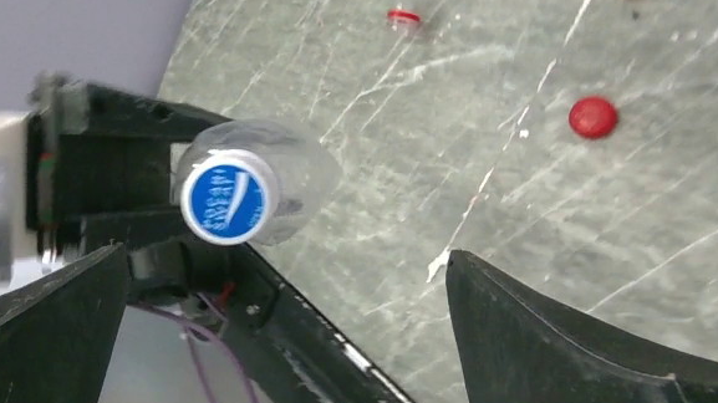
1. Looking at the front of a transparency of this image, is the blue cap at 228,199 on the right or left of the red round plastic cap at 594,115?
[A] right
[B] left
[B]
2. A gripper sweeps horizontally across the image from the right edge to the left edge. Which does it pass first, the blue cap at 228,199 or the red round plastic cap at 594,115?
[A] the blue cap
[B] the red round plastic cap
[B]
3. If the red round plastic cap at 594,115 gets picked up only if it is not farther from the camera than the small pale translucent plastic bottle at 258,171, does the red round plastic cap at 594,115 get picked up?
[A] no
[B] yes
[A]
4. In 'the red round plastic cap at 594,115 is ___ the camera than the small pale translucent plastic bottle at 258,171', which phrase, closer to or farther from, would make the sentence right?
[A] farther from
[B] closer to
[A]
